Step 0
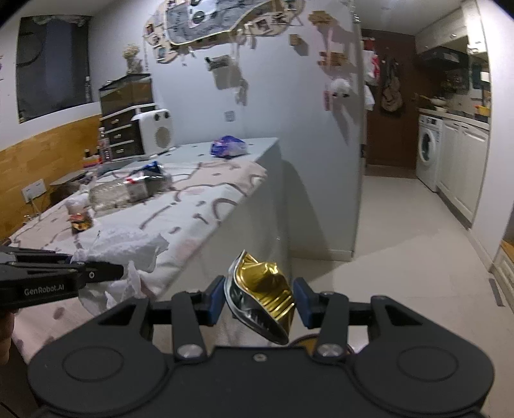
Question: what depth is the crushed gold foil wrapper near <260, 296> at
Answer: 0.13m

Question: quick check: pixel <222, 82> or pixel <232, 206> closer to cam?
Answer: Pixel <232, 206>

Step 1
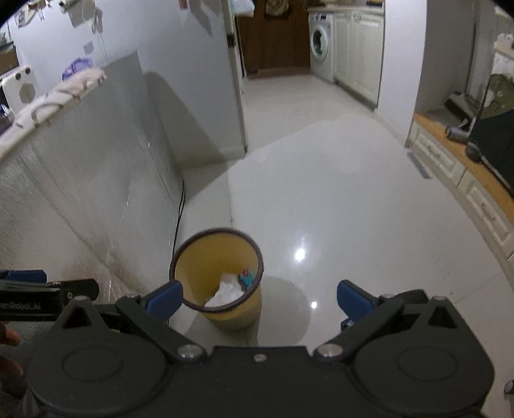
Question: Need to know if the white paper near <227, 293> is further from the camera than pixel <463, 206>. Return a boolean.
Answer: False

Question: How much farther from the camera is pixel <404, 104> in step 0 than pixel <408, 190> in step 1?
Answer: 1.40m

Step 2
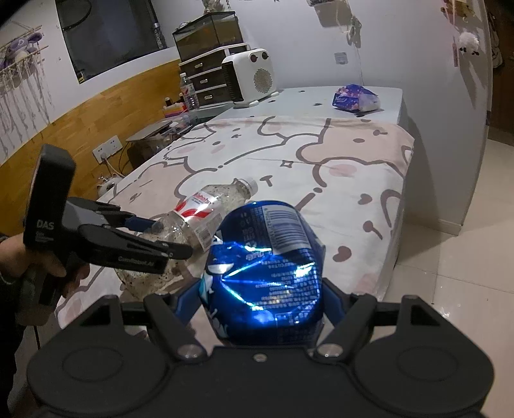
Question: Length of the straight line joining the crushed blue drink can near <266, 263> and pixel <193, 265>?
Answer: 0.19m

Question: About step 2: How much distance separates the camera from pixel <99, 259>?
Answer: 0.17m

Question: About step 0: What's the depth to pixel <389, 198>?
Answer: 2.16m

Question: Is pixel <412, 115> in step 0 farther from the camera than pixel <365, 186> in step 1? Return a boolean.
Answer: True

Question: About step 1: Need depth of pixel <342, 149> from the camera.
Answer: 1.35m

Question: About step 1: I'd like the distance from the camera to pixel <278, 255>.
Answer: 0.92m

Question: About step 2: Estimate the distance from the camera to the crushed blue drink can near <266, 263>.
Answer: 0.12m

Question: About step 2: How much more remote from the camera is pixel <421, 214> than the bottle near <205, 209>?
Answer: 0.82m

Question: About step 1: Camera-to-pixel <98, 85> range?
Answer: 0.43m

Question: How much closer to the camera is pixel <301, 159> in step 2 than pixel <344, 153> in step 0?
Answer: 0.69m

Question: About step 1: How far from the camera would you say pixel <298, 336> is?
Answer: 0.70m

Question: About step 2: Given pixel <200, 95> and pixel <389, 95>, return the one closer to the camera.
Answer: Pixel <389, 95>

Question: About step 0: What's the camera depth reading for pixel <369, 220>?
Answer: 1.82m

